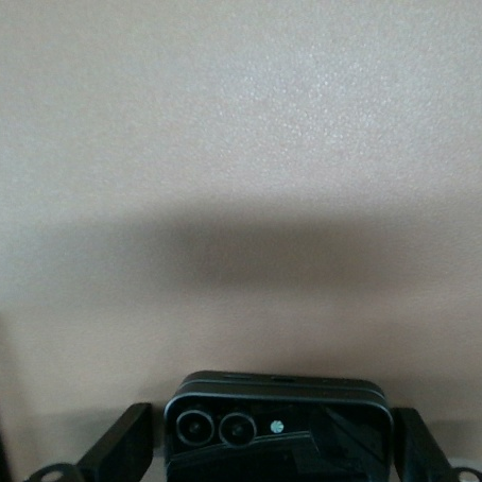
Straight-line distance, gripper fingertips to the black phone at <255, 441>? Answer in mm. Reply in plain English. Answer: Right now, the black phone at <255, 441> is 39 millimetres from the gripper tips.
